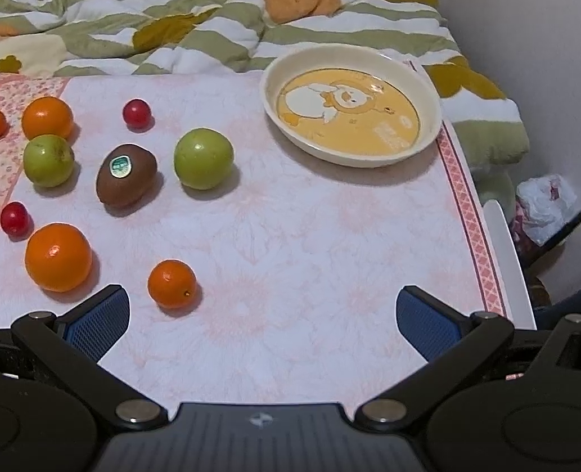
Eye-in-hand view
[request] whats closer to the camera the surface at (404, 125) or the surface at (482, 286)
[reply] The surface at (482, 286)
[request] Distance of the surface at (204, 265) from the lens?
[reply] ~34.2 centimeters
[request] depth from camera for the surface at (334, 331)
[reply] ~32.0 centimeters
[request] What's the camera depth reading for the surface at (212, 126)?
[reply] ~43.1 centimeters
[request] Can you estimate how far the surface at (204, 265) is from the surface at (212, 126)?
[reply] ~16.7 centimeters
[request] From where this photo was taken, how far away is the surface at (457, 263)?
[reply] ~36.1 centimeters
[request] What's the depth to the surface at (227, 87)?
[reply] ~46.9 centimeters
